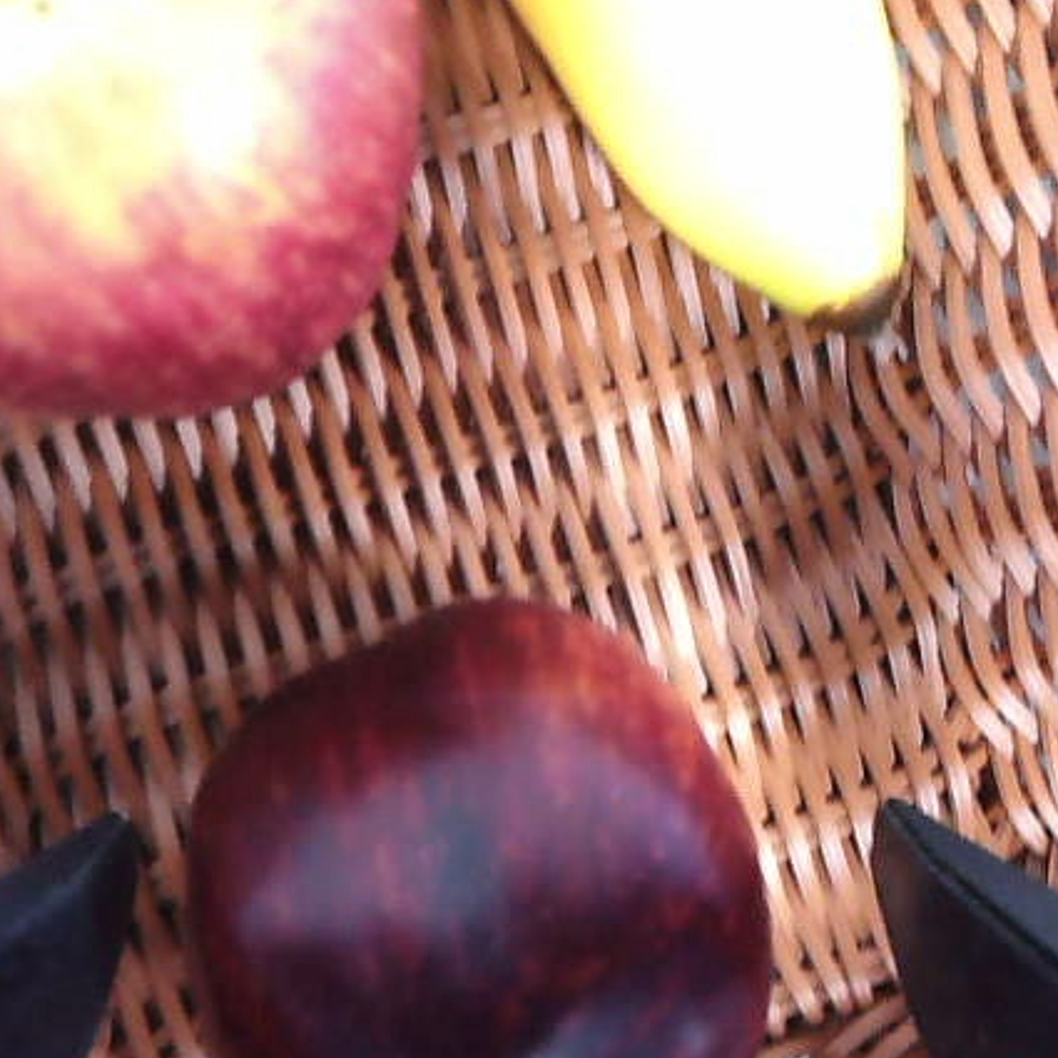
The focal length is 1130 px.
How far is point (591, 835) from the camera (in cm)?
9.8
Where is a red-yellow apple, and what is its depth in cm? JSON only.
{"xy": [46, 177], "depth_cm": 9.3}
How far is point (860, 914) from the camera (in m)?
0.17
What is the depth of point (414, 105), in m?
0.12
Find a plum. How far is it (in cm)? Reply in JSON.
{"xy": [479, 887], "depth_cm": 9.7}
